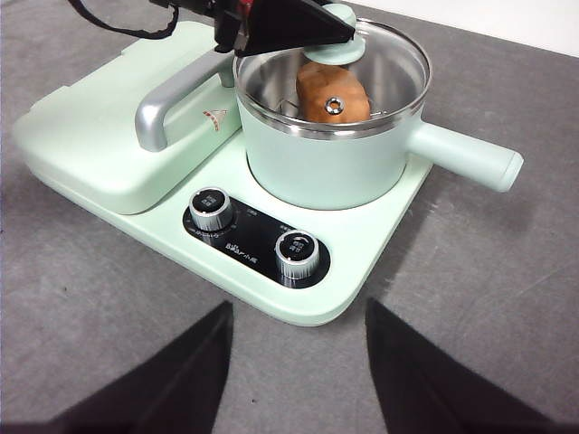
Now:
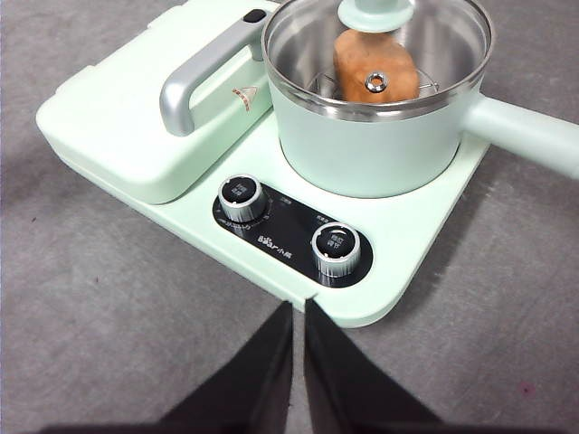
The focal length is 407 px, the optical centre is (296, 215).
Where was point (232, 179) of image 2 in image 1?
[202, 191]
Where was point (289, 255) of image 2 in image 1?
[254, 260]
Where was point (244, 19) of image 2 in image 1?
[215, 49]
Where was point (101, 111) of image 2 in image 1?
[76, 127]
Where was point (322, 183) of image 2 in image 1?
[285, 197]
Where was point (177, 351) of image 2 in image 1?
[145, 355]
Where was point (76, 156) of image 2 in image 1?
[49, 169]
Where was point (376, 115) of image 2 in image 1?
[334, 134]
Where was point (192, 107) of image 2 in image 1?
[165, 125]
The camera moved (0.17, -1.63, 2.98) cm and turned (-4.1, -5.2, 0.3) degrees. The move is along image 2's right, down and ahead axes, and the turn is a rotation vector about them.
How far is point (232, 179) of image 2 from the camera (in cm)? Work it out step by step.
Same point in image 1: (202, 191)
Lens distortion: small
Corrected for the turn = (202, 191) rotated by (4.1, 5.2, -0.3) degrees = (240, 163)
Parallax in y = 163 − 179 = -16 px
Pixels from centre = 163 − 215 = -52 px
Depth = (focal length × move down − pixels from centre × move ahead) / parallax = (407 × (-1.63) − (-52) × 2.98) / (-16) = (-663.41 − (-154.96)) / (-16) = -508.45 / (-16) = 31.8 cm
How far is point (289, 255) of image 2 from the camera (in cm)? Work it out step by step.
Same point in image 1: (254, 260)
Lens distortion: small
Corrected for the turn = (254, 260) rotated by (4.1, 5.2, -0.3) degrees = (291, 231)
Parallax in y = 231 − 255 = -24 px
Pixels from centre = 231 − 215 = 16 px
Depth = (focal length × move down − pixels from centre × move ahead) / parallax = (407 × (-1.63) − 16 × 2.98) / (-24) = (-663.41 − 47.68) / (-24) = -711.09 / (-24) = 29.6 cm
